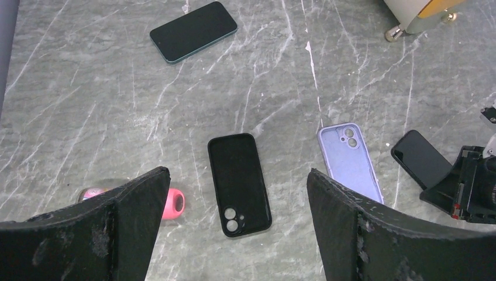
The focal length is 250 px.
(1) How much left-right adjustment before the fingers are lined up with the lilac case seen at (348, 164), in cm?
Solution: right: 17.6
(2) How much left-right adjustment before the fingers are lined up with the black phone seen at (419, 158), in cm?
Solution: right: 30.7
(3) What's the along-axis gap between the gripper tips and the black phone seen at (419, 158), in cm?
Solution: 17.8
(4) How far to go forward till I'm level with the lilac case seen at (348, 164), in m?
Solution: 0.160
